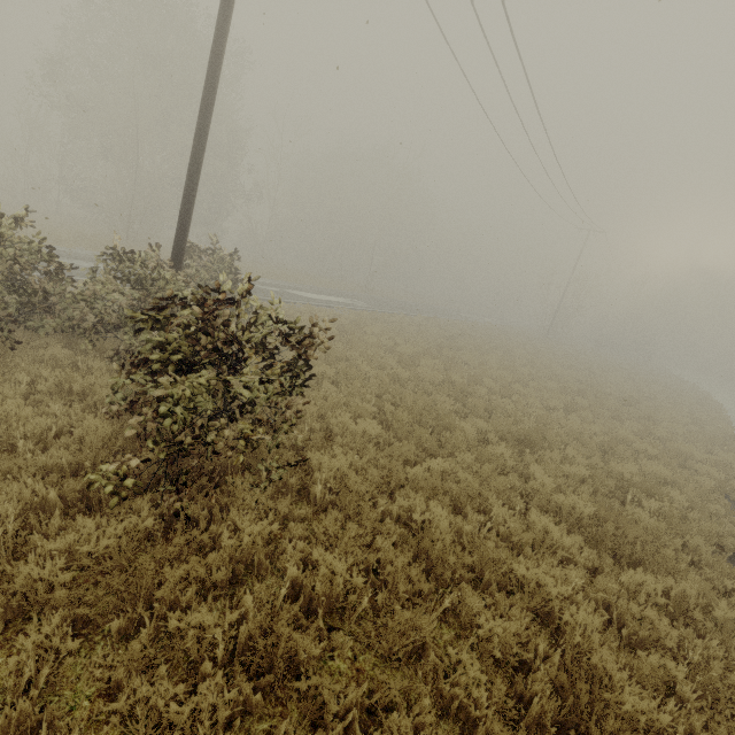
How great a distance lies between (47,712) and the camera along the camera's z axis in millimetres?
2480

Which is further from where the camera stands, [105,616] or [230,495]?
[230,495]

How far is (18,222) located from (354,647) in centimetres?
915

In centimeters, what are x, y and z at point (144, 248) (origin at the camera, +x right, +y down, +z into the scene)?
(-1426, -759, 2345)

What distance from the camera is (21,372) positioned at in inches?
246

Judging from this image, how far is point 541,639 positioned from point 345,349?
10101mm

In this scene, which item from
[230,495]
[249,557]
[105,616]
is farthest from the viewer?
[230,495]

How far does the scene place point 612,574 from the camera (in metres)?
5.41

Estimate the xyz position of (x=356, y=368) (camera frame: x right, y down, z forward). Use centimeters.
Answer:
(-34, 2, 1162)

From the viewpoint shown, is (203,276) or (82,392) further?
(203,276)

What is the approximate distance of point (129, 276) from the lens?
7742mm

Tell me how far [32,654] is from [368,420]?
18.3 ft

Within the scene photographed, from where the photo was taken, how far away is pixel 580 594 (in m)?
4.69

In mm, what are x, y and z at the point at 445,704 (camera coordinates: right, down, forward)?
(715, 3108, 3389)

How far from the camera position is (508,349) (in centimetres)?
2323

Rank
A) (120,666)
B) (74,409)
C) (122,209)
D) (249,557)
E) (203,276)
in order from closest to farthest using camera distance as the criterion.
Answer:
1. (120,666)
2. (249,557)
3. (74,409)
4. (203,276)
5. (122,209)

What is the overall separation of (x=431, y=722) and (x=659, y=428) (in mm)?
14235

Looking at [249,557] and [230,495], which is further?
[230,495]

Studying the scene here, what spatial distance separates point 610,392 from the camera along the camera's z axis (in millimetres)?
19141

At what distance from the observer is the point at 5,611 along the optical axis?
313 cm

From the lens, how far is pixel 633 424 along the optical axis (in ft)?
45.0
